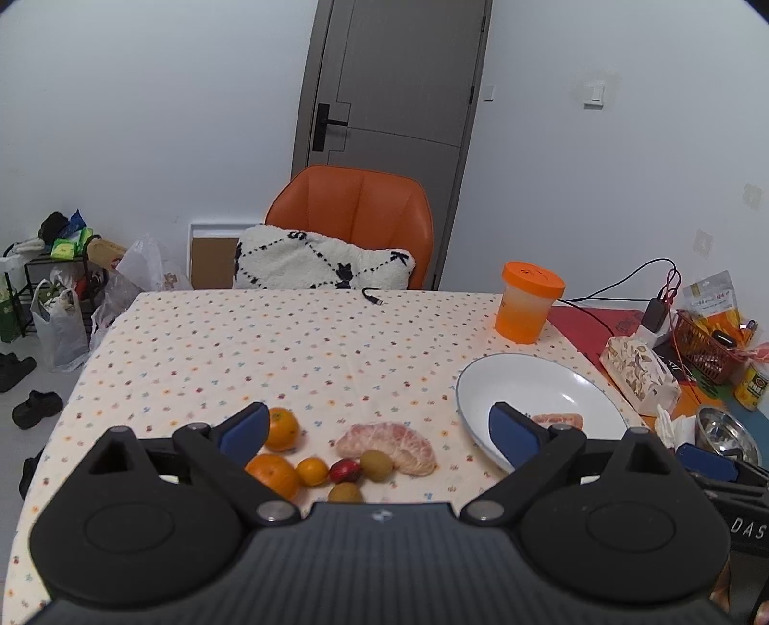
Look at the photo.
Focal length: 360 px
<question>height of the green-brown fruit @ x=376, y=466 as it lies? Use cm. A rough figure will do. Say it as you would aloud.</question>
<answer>two centimetres</answer>
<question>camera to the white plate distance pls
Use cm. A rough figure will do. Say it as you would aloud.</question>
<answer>forty-one centimetres</answer>
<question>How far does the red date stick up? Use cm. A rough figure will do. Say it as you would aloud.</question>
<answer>two centimetres</answer>
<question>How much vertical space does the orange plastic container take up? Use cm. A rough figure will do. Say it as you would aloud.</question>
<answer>ten centimetres</answer>
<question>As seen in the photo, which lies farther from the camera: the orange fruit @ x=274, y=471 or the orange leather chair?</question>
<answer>the orange leather chair</answer>
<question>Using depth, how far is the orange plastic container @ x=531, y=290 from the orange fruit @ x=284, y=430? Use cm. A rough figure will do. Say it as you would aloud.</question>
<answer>thirty-eight centimetres</answer>
